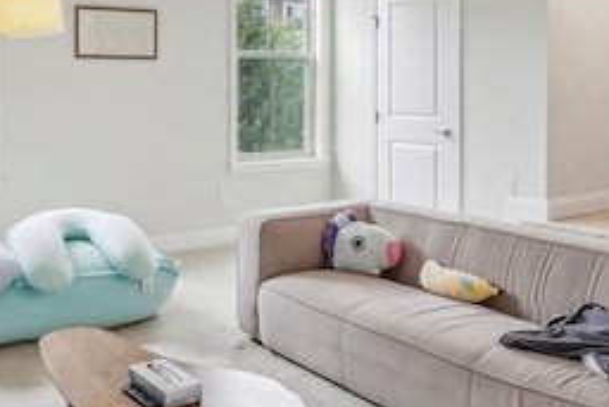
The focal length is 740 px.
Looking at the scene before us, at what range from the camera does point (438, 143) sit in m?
5.40

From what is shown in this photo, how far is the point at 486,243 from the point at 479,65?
2.27 m

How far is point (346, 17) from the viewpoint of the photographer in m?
5.90

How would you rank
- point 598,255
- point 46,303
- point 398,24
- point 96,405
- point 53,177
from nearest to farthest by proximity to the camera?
point 96,405 < point 598,255 < point 46,303 < point 53,177 < point 398,24

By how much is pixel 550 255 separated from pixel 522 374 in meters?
0.71

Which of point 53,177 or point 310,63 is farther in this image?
point 310,63

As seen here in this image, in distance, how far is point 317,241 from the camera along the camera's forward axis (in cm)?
352

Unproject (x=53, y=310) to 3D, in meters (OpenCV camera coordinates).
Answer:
(-1.16, 0.48, 3.39)

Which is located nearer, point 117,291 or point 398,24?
point 117,291

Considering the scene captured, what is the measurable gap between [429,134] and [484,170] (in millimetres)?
495

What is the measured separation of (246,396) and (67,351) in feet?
2.05

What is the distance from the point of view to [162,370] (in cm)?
214

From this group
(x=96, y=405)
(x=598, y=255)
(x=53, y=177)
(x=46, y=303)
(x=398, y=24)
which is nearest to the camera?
(x=96, y=405)

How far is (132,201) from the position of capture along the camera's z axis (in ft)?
16.6

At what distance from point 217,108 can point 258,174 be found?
2.08 ft

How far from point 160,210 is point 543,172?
255 centimetres

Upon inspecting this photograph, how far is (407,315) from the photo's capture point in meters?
2.81

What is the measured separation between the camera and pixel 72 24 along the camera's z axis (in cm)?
459

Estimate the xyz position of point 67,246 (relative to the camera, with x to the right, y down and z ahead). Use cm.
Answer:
(-121, 21, 372)

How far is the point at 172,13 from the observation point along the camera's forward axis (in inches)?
200

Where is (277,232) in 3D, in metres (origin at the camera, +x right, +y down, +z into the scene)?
(-0.14, 0.12, 3.42)

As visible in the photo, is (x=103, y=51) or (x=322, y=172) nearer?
(x=103, y=51)

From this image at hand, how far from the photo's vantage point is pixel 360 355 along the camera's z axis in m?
2.88
